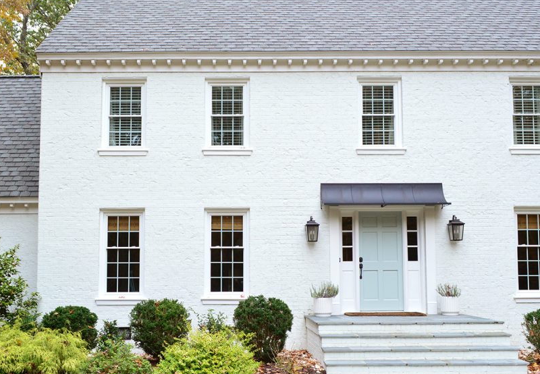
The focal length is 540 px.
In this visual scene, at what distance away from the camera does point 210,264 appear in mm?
12157

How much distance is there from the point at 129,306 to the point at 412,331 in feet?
19.6

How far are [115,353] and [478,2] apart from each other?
1297 centimetres

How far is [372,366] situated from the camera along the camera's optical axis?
30.9 feet

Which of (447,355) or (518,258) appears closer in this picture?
(447,355)

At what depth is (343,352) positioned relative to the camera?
9.75m

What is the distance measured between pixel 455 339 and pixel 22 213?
9951mm

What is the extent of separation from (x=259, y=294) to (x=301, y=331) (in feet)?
4.01

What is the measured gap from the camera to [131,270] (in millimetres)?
12089

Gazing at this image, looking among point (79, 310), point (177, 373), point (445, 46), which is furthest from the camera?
point (445, 46)

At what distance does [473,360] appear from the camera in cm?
972

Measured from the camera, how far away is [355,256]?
487 inches

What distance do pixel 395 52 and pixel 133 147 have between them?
630cm

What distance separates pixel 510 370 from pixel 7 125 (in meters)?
13.3

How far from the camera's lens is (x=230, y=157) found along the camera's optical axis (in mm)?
12319

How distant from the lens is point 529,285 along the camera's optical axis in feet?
40.6

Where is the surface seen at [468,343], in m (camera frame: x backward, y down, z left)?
(-10.18, 2.91, -3.69)

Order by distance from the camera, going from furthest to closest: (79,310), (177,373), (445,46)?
1. (445,46)
2. (79,310)
3. (177,373)

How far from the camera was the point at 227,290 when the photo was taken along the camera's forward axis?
12093 mm

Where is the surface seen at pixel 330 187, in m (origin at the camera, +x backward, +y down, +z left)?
(-12.20, 0.01, -1.35)

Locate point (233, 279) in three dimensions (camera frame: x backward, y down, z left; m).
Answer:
(-12.12, 2.08, 0.81)

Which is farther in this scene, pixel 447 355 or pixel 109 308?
pixel 109 308
